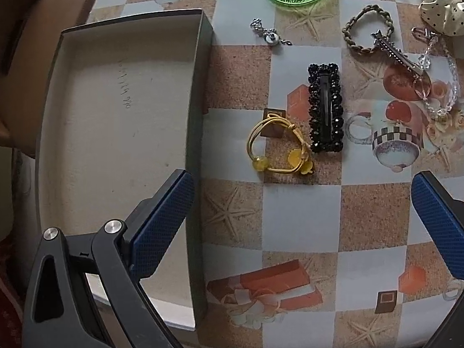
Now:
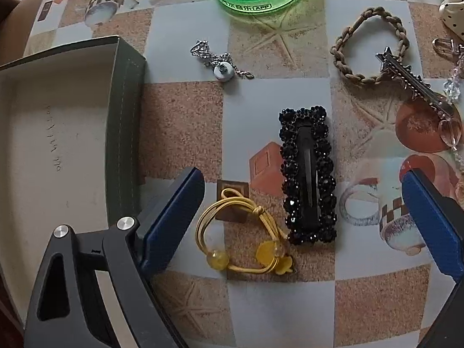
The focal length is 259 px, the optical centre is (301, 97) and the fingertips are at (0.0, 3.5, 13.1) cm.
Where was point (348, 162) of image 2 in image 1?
[351, 100]
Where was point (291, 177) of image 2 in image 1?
[315, 104]
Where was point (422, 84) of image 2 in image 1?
[402, 54]
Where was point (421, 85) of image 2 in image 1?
[401, 55]
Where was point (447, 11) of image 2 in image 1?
[422, 9]
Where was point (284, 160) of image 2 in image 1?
[311, 94]
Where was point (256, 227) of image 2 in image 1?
[288, 141]
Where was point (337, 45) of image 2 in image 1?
[346, 27]
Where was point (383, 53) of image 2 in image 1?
[375, 33]
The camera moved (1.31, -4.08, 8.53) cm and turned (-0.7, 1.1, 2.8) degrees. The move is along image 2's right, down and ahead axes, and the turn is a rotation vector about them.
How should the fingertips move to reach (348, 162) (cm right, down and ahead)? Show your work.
Same point in image 1: (351, 100)
Lens distortion: small
Without the rotation = (351, 100) rotated by (0.7, -1.1, -2.8) degrees = (346, 95)
Shift in y = 95 - 162 = -67 px
Pixels from centre = 95 - 97 = -2 px
Depth = (focal length · move down - pixels from centre · move ahead) / shift = (259 · (-4.08) - (-2) · 8.53) / (-67) = (-1056.72 - (-17.06)) / (-67) = -1039.66 / (-67) = 15.5 cm
Right of the camera ≈ 2.9 cm
Down from the camera ≈ 4.1 cm
From the fingertips = (right, down, depth) - fingertips = (2.9, 4.1, 15.5) - (0.0, 3.5, 13.1) = (2.9, 0.6, 2.4) cm
Between the fingers? no
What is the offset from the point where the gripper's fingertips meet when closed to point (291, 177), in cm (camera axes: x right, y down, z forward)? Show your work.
Same point in image 1: (315, 104)
Lens distortion: small
Without the rotation = (315, 104) rotated by (0.7, -1.1, -2.8) degrees = (310, 100)
Shift in y = 100 - 177 = -77 px
Pixels from centre = 100 - 97 = 3 px
Depth = (focal length · move down - pixels from centre · move ahead) / shift = (259 · (-4.08) - 3 · 8.53) / (-77) = (-1056.72 - 25.59) / (-77) = -1082.31 / (-77) = 14.1 cm
Right of the camera = (x - centre x) · depth / focal length = (291 - 301) · 14.1 / 259 = -0.5 cm
Down from the camera = (y - centre y) · depth / focal length = (177 - 97) · 14.1 / 259 = 4.4 cm
From the fingertips = (right, down, depth) - fingertips = (-0.5, 4.4, 14.1) - (0.0, 3.5, 13.1) = (-0.5, 0.9, 1.0) cm
Between the fingers? maybe
